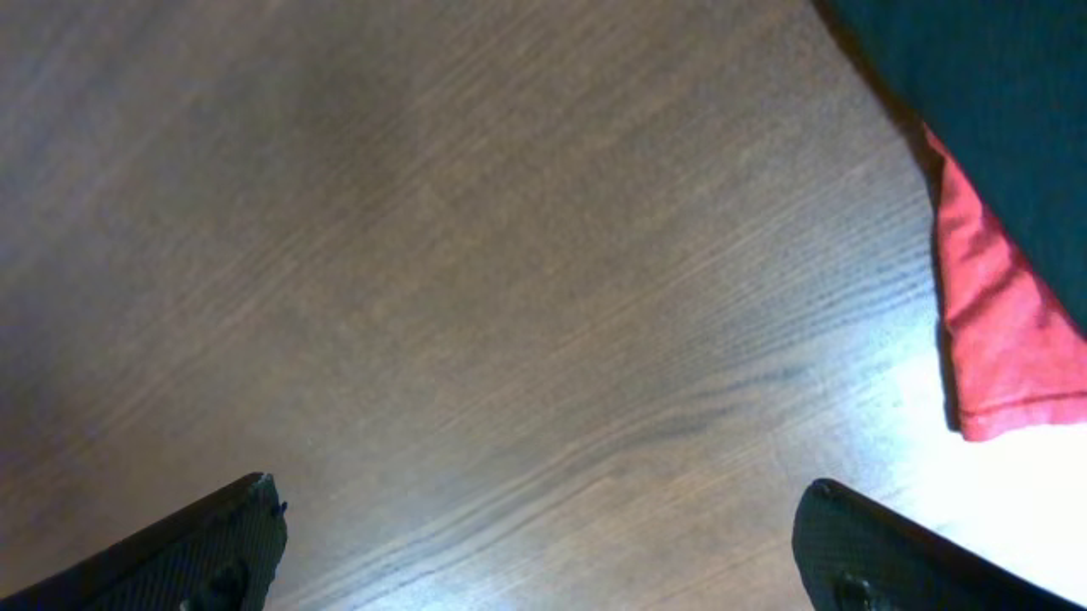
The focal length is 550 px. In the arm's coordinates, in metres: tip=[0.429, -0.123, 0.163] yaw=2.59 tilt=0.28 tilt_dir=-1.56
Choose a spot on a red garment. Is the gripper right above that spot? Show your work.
Red garment: pixel (1016, 341)
Going straight down, the gripper lands at: (595, 310)
Gap right in the picture ≈ 0.175 m
Gap up in the picture ≈ -0.005 m
Picture right, in the arm's axes = (cos(yaw), sin(yaw)) = (cos(2.59), sin(2.59)) = (-0.852, 0.524)
Picture up, in the arm's axes = (-sin(yaw), cos(yaw)) = (-0.524, -0.852)
Move = gap right · picture right + gap up · picture up = 0.175 · (-0.852, 0.524) + (-0.005) · (-0.524, -0.852) = (-0.146, 0.096) m
Goal = tip + move = (0.429, -0.123) + (-0.146, 0.096) = (0.283, -0.027) m
Distance to move = √((-0.146)² + 0.096²) = 0.175 m
Lined up (within 0.02 m)? 0.175 ≥ 0.02, so no
